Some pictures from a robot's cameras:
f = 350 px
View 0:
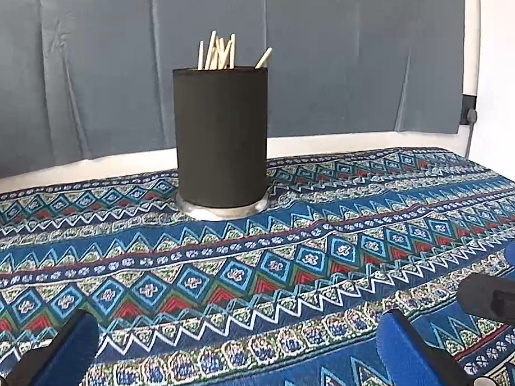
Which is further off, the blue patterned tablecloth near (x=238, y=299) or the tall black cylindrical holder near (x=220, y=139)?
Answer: tall black cylindrical holder
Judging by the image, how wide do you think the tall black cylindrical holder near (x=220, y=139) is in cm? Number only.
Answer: 10.0
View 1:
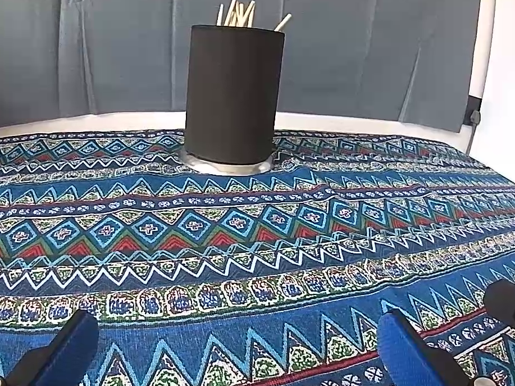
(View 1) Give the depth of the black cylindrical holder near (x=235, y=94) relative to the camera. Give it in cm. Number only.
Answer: 35.0
